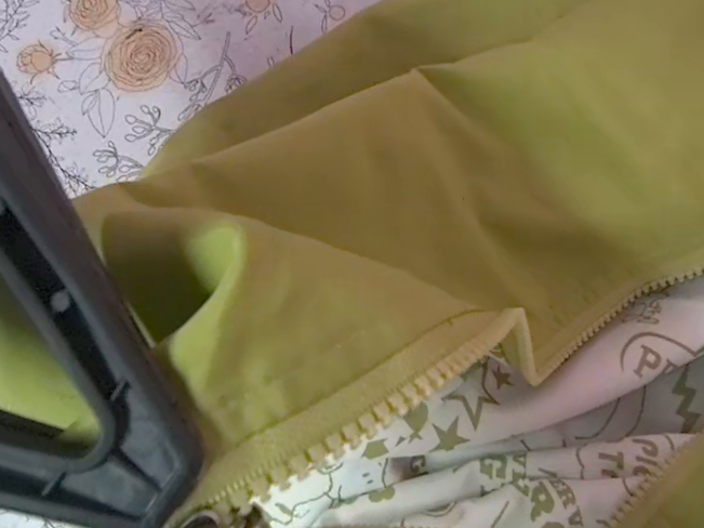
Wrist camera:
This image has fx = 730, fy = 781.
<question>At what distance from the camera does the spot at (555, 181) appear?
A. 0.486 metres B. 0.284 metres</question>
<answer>B</answer>
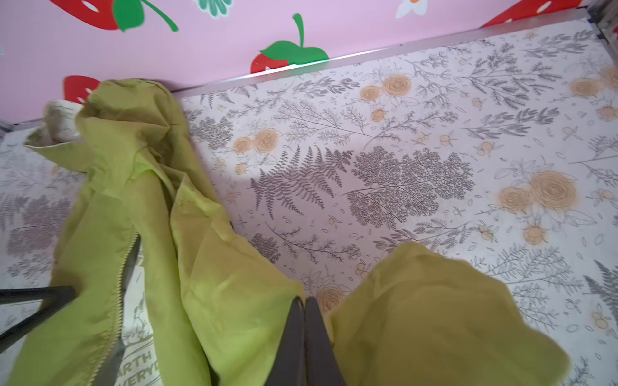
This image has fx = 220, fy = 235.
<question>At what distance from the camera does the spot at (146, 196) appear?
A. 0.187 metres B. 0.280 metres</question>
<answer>B</answer>
